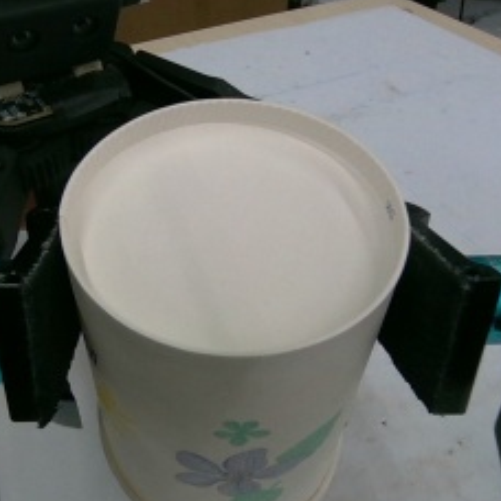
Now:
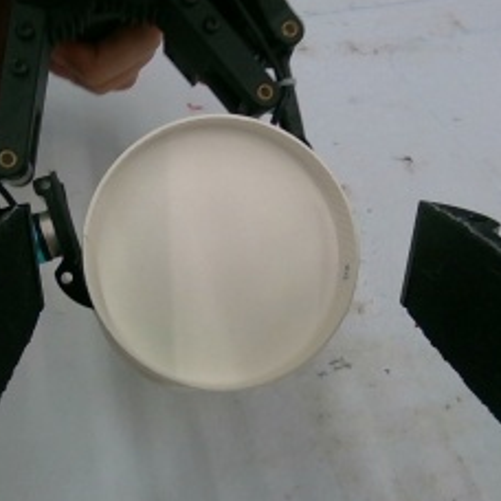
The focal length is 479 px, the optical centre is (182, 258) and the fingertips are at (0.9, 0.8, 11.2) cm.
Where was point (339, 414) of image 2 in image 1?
[344, 475]
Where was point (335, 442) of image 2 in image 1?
out of view
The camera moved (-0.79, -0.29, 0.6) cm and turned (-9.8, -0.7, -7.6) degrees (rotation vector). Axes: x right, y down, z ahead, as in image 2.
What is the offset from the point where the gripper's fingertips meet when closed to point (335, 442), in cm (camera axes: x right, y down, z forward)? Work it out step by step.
In image 1: out of view, so can't triangulate
Estimated depth ≈ 19.2 cm
Right of the camera = (x - centre x) · depth / focal length = (335 - 182) · 19.2 / 479 = 6.1 cm
Down from the camera = (y - centre y) · depth / focal length = (442 - 258) · 19.2 / 479 = 7.4 cm
From the fingertips = (right, down, depth) - fingertips = (6.1, 7.4, 19.2) - (0.9, 0.8, 11.2) = (5.2, 6.6, 8.0) cm
If I closed now, would that point be between the fingertips? no
